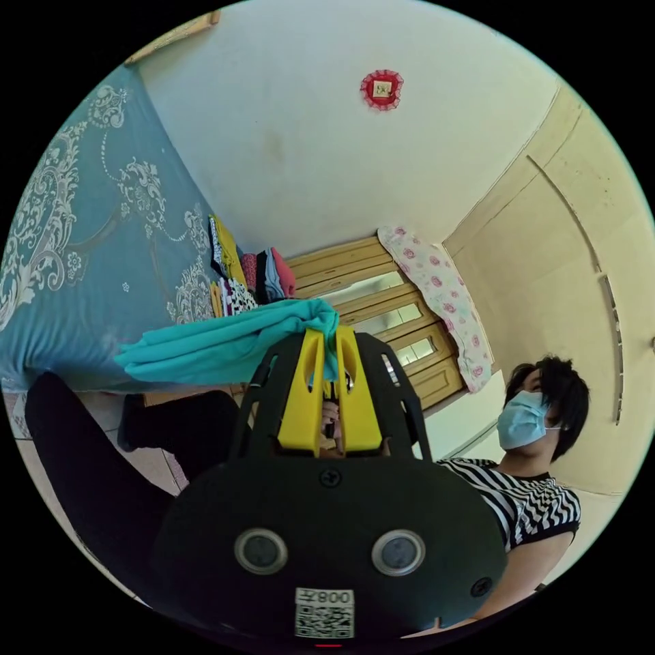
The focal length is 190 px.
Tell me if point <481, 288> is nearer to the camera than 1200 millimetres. No
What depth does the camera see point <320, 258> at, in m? 2.245
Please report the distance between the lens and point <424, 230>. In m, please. 2.571
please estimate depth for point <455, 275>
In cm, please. 216.0
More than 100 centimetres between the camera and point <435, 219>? Yes
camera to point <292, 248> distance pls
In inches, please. 83.1
